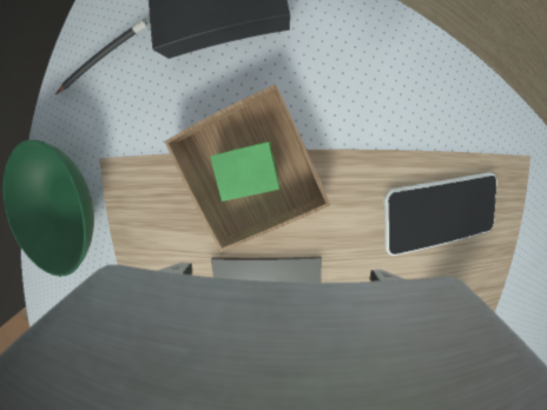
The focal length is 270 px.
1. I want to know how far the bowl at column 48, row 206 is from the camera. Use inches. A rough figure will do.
10 inches
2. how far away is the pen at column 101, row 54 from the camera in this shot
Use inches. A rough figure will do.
8 inches
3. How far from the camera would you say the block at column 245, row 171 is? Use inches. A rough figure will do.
9 inches
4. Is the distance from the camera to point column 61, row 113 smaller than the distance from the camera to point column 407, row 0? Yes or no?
Yes
